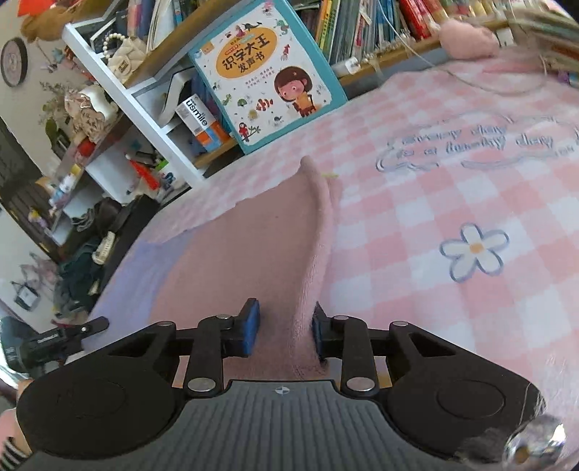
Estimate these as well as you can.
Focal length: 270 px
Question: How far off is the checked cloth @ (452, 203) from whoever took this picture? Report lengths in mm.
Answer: 158

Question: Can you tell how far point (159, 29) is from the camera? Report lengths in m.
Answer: 0.399

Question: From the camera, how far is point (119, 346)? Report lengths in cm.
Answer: 6.9

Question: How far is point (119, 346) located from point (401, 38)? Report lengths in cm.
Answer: 58.8

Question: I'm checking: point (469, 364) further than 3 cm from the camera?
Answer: yes

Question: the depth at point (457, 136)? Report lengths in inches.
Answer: 7.8

